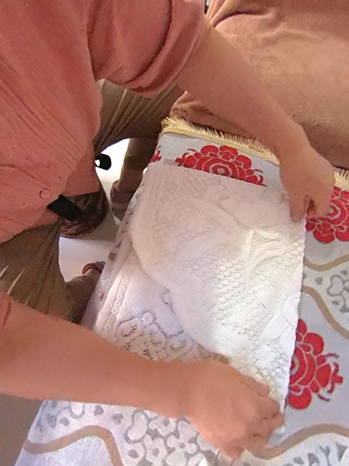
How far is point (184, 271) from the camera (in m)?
0.355
